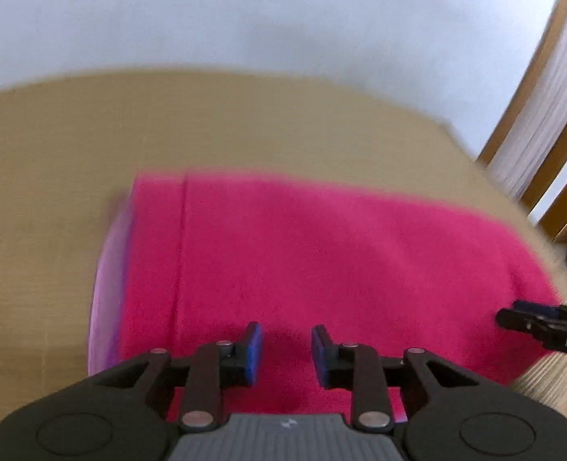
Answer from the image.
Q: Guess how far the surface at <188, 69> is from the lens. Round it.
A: 56 cm.
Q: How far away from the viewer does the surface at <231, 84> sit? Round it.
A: 53 cm.
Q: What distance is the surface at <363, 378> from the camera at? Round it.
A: 8 cm.
